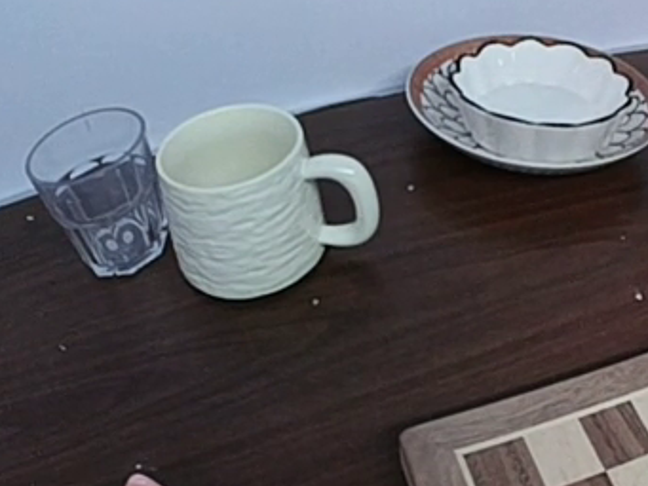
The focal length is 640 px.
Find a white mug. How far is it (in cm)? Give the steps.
Location: (230, 242)
Edges: (170, 223), (361, 165)
Span in pixels = √((361 - 170)² + (223 - 165)²) = 200 px
True span ≈ 11.7 cm
Depth = focal length · true span / span in pixels = 640 · 11.7 / 200 = 37.4 cm
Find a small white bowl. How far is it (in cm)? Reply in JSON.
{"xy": [538, 103], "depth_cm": 50.4}
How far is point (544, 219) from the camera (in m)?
0.434
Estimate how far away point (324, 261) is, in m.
0.413
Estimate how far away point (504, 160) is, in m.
0.422
